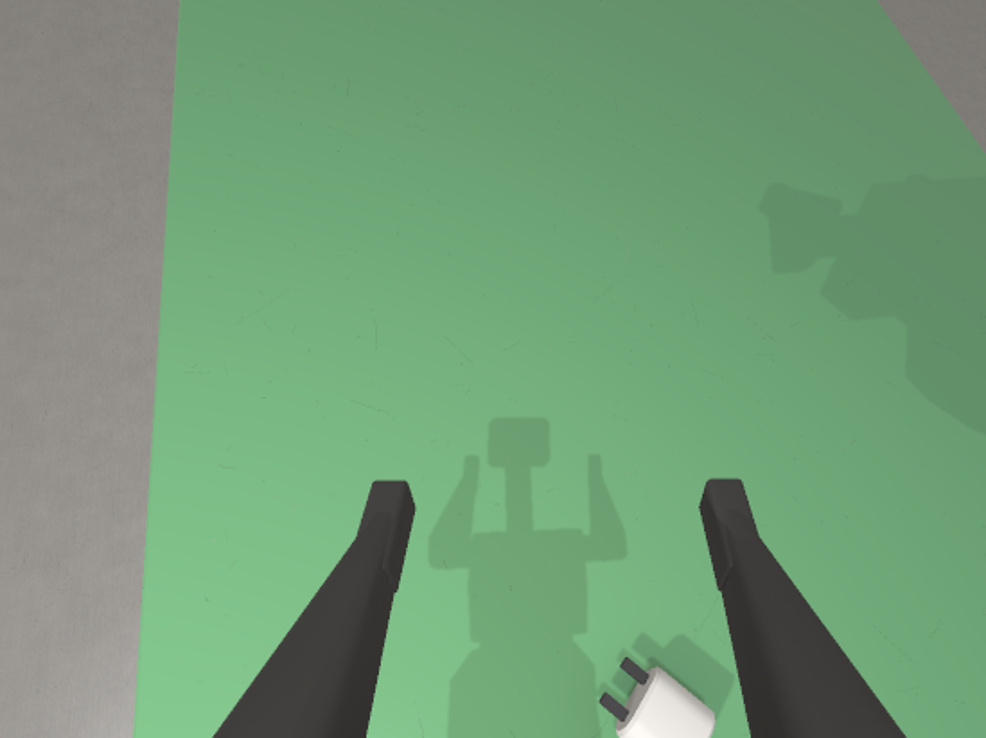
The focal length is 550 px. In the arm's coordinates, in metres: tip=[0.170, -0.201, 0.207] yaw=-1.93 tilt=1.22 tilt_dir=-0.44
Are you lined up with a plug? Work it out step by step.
Plug: at (661, 722)
Where the gripper would land if lowered vertically: (473, 602)
Error right in the image ≈ 0.101 m
Error up in the image ≈ -0.061 m
Image right, in the arm's axes = (cos(yaw), sin(yaw)) = (cos(-1.93), sin(-1.93)) = (-0.352, -0.936)
Image up, in the arm's axes = (-sin(yaw), cos(yaw)) = (0.936, -0.352)
Move = error right × image right + error up × image up = 0.101 × (-0.352, -0.936) + (-0.061) × (0.936, -0.352) = (-0.093, -0.073) m
New position = tip + move = (0.170, -0.201) + (-0.093, -0.073) = (0.077, -0.274) m
Distance to move = √((-0.093)² + (-0.073)²) = 0.118 m
Lined up (within 0.02 m)? 0.118 ≥ 0.02, so no
